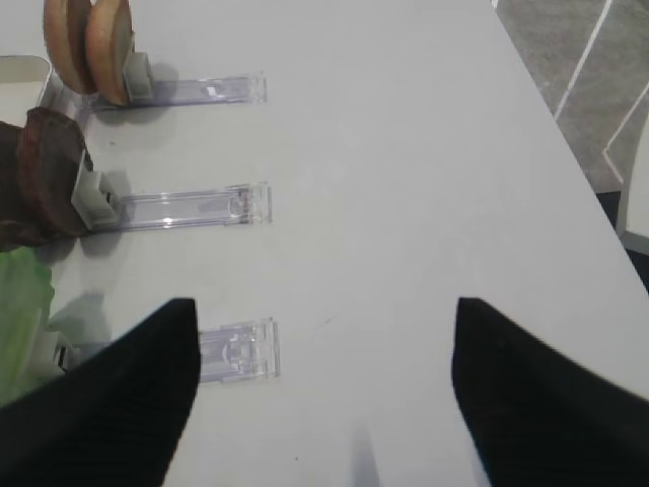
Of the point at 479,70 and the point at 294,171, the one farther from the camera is the point at 479,70.
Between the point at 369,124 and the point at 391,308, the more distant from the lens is the point at 369,124.
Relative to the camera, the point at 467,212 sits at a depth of forty-one centimetres.
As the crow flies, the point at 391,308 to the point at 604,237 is eighteen centimetres.
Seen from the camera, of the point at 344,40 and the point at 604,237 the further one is the point at 344,40.
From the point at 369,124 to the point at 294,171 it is nine centimetres.
